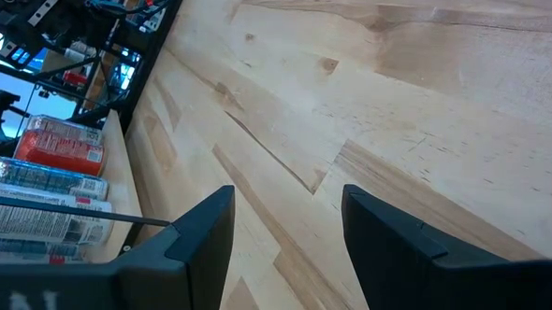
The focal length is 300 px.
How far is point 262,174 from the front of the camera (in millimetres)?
258

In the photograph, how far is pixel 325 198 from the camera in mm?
201

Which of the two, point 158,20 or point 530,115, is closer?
point 530,115

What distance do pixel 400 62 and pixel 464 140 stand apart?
0.208ft

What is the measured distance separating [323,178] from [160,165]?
31.5 centimetres

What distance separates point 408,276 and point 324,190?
0.14 m

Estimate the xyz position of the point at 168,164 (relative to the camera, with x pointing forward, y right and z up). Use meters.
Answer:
(0.422, -0.151, -0.014)

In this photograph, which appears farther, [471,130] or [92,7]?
[92,7]

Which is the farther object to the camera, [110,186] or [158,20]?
[158,20]

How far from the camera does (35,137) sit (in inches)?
17.51

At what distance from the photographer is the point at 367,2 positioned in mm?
219

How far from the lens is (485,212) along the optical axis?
0.441 ft

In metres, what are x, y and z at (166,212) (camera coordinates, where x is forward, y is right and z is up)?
(0.385, -0.141, -0.074)

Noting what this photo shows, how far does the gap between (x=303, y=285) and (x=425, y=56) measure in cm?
15.6

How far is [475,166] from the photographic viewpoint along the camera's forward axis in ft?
0.46

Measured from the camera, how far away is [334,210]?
0.633 ft

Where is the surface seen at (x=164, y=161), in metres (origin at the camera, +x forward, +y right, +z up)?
(0.443, -0.165, -0.009)

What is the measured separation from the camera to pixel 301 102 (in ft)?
0.80

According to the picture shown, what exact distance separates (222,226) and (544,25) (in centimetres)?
16.2

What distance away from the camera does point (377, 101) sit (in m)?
0.19

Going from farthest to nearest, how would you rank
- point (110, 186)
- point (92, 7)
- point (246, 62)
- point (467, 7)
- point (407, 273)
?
point (92, 7), point (110, 186), point (246, 62), point (467, 7), point (407, 273)

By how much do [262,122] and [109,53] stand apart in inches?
20.30

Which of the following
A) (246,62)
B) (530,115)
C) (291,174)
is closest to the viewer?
(530,115)
